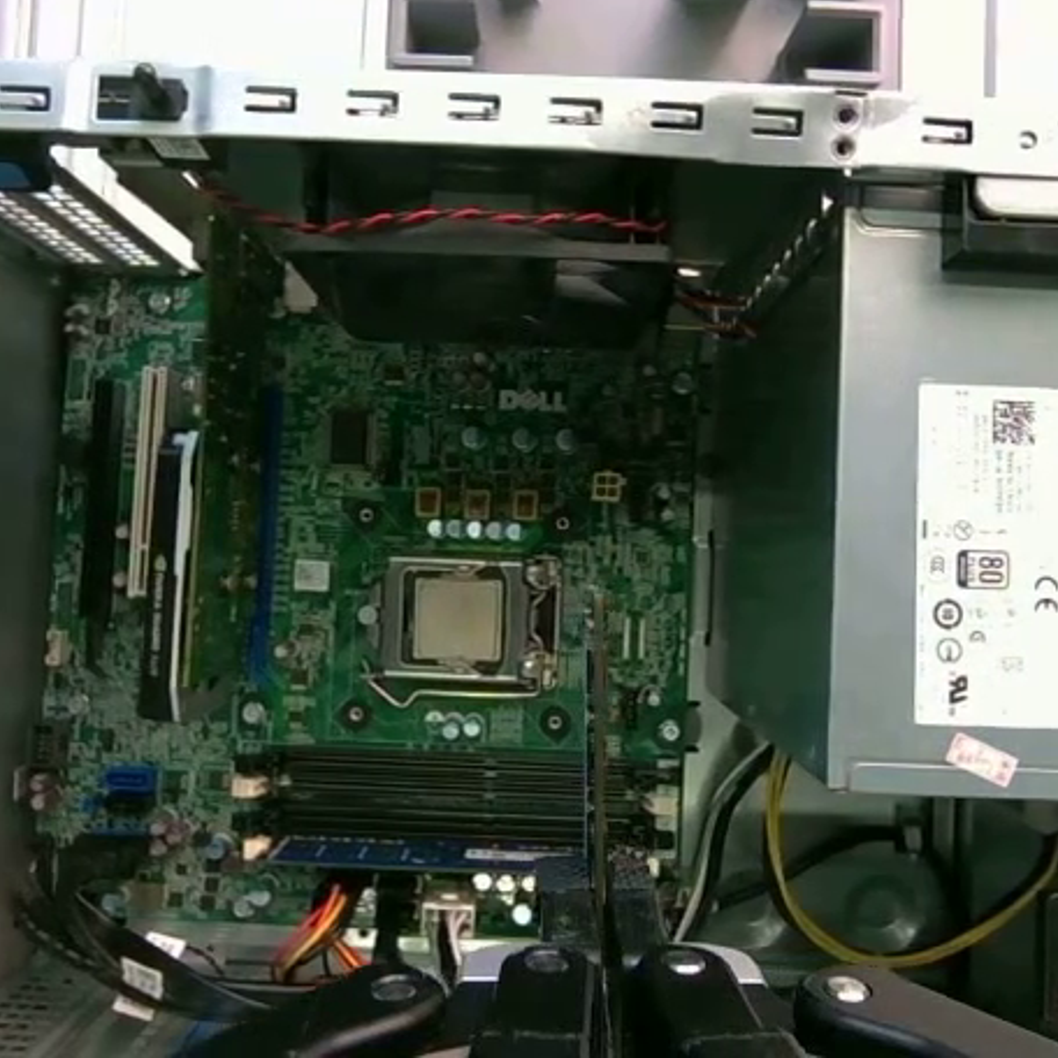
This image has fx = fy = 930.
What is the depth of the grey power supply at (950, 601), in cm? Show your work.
Actual size: about 11.9 cm
Endpoints: (949, 795), (954, 275)
Size in pixels = sqrt((954 - 949)^2 + (795 - 275)^2) = 520 px
Depth = focal length * actual size / size in pixels = 930 * 11.9 / 520 = 21.3 cm
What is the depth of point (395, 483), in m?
0.350
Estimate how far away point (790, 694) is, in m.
0.239
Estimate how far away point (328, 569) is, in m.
0.349
